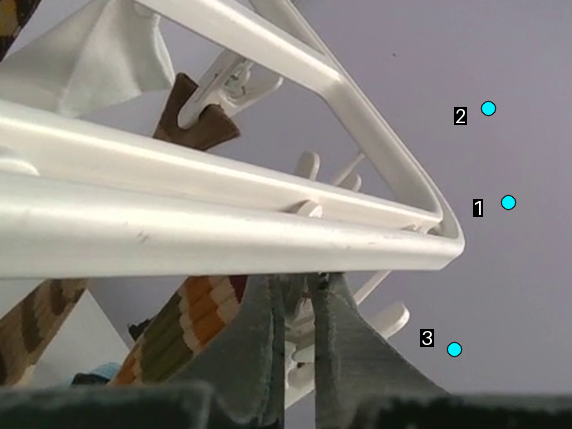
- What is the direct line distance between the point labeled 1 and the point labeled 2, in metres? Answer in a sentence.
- That's roughly 0.123 metres.
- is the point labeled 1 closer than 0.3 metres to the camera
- no
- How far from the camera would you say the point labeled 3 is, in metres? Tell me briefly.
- About 0.734 metres from the camera.
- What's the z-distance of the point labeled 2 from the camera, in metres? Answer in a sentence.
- It's about 0.751 metres away.
